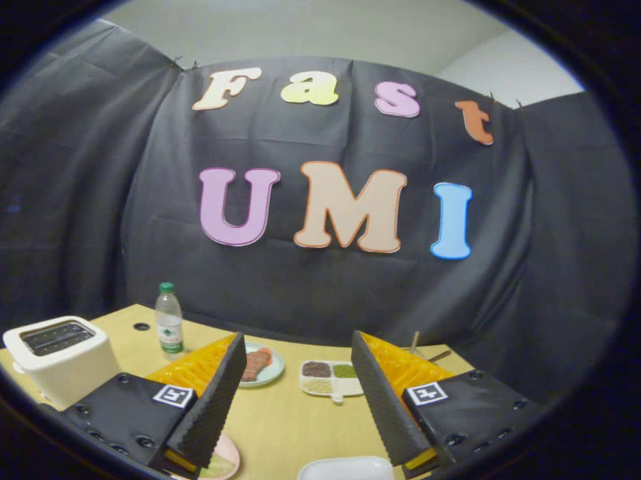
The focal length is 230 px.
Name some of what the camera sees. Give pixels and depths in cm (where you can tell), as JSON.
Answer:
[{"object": "white two-slot toaster", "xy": [59, 359]}, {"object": "clear green-capped plastic bottle", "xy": [169, 318]}, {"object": "round pink plate", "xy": [219, 466]}, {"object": "pale wooden tabletop", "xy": [276, 412], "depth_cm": 32.5}, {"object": "small white rectangular tray", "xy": [346, 474]}]

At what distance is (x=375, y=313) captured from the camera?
0.787 meters

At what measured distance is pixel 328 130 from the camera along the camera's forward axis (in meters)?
0.786

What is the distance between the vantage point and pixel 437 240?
2.583 ft

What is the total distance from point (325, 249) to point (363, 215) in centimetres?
18.9

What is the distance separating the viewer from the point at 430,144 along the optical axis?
2.607ft

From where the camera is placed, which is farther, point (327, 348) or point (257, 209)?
point (257, 209)

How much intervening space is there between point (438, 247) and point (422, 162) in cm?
37.5

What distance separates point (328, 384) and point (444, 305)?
54.2 centimetres

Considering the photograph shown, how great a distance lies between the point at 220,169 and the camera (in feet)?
2.586

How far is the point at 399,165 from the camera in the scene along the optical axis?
31.25 inches

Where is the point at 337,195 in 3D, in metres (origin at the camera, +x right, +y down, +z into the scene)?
(0.059, -0.174, 0.787)

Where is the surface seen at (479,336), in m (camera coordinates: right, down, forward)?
(0.672, 0.451, 0.720)

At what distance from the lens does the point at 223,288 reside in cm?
79.1

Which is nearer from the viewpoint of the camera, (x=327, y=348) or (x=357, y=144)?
(x=327, y=348)

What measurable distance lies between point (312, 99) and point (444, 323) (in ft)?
3.663

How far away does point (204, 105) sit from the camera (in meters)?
0.776
